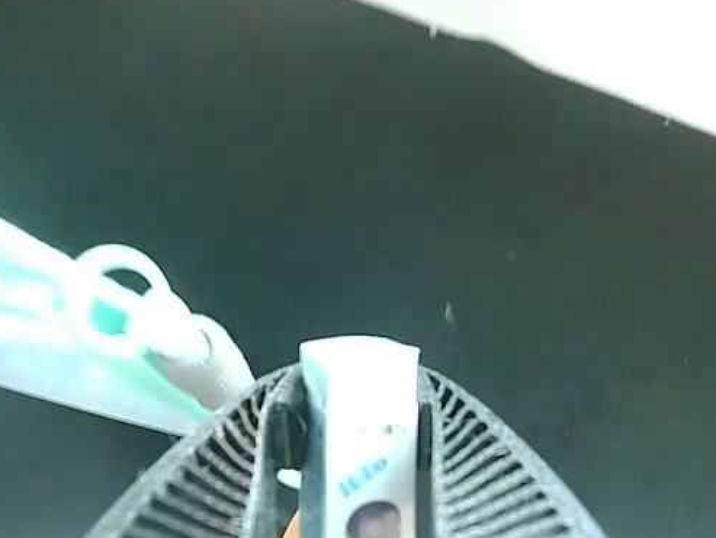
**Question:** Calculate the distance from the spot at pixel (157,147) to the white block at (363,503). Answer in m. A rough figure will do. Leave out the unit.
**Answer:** 0.44

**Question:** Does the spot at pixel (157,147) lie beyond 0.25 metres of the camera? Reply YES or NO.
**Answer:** YES.

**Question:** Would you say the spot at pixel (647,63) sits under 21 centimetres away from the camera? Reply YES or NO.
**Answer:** NO.

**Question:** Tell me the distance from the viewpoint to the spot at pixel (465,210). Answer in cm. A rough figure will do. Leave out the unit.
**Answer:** 43

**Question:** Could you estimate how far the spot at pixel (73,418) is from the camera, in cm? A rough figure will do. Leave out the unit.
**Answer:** 37

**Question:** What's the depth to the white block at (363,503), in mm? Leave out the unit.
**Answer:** 111

